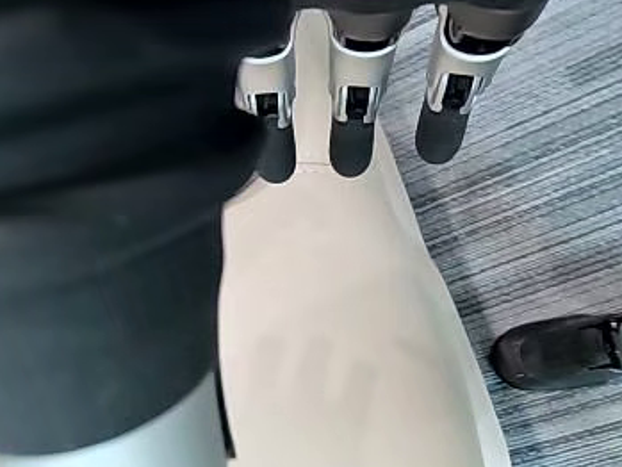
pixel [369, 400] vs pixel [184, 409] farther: pixel [369, 400]
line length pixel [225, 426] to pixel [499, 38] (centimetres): 10
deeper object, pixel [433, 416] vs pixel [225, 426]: pixel [433, 416]
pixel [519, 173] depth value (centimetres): 60
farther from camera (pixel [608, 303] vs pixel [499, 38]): pixel [608, 303]
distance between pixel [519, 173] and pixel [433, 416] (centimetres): 38
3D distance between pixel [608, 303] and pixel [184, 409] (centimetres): 58
